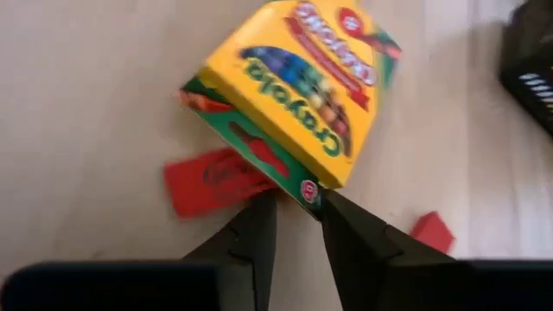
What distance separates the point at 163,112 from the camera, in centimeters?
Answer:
In this image, the depth of the point at 163,112 is roughly 10.2cm.
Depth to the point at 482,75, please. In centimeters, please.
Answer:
The camera is separated from the point at 482,75 by 21.1cm.
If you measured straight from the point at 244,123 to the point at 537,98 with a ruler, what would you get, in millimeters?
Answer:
The 3D distance between the point at 244,123 and the point at 537,98 comes to 247mm.
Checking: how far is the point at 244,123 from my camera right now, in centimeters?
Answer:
The range from the camera to the point at 244,123 is 8.7cm.
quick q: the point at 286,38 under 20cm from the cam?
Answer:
Yes.
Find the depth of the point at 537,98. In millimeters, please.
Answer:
From where the picture was taken, the point at 537,98 is about 213mm away.
